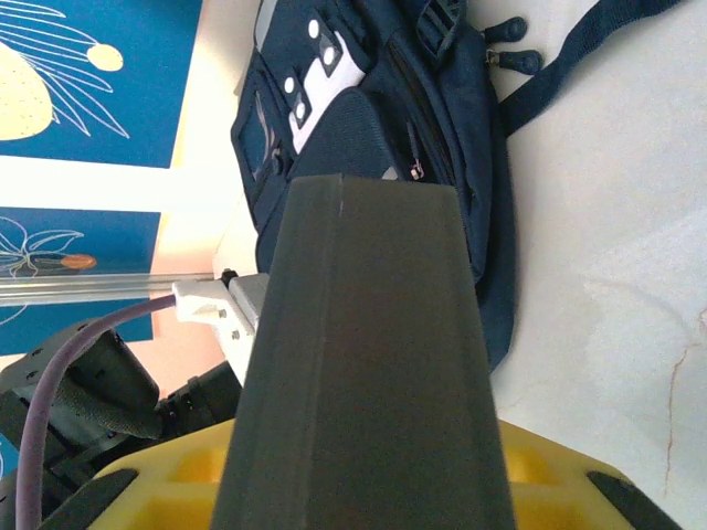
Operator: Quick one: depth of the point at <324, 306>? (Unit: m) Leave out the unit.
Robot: 0.065
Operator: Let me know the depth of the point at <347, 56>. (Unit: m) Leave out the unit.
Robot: 0.306
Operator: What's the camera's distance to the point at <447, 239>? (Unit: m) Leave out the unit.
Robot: 0.074
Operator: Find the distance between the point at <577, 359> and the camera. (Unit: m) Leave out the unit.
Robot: 0.235
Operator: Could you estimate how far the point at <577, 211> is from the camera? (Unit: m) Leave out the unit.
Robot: 0.233
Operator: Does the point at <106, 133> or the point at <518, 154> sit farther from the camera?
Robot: point at <106, 133>
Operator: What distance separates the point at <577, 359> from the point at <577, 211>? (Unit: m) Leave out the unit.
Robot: 0.081
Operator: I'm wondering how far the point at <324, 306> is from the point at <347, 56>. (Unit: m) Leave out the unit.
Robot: 0.286
